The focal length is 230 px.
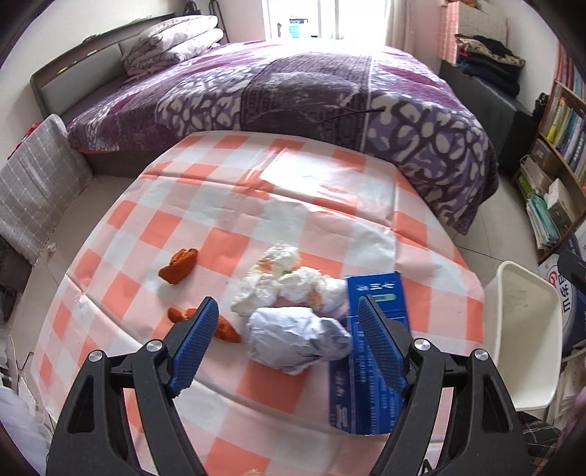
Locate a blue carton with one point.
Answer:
(370, 348)

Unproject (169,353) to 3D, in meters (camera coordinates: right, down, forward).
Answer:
(-0.044, 0.041, 0.069)

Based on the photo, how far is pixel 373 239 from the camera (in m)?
0.254

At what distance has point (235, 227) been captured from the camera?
28.2cm

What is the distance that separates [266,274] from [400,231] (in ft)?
0.599

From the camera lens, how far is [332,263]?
247 millimetres

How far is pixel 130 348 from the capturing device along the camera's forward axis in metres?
0.197

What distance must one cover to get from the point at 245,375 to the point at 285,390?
4.0 cm

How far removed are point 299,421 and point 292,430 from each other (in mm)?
12

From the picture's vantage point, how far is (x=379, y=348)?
8.4cm

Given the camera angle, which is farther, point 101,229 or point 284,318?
point 101,229

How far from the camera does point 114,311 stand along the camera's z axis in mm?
222

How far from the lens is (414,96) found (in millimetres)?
340

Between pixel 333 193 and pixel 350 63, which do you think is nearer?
pixel 333 193

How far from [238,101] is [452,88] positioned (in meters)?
1.873

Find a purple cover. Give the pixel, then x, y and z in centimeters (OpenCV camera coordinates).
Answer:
(293, 92), at (1.0, -29.7, 37.4)

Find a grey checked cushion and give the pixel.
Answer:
(33,187)

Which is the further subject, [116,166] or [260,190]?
[116,166]

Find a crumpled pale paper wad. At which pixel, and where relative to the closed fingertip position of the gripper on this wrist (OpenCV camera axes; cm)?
[297,339], offset (0.7, 3.6, 2.4)

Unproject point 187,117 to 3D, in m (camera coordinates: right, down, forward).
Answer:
(-0.256, -0.317, 0.466)

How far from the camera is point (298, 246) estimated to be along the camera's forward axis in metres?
0.262

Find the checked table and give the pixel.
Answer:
(256, 190)
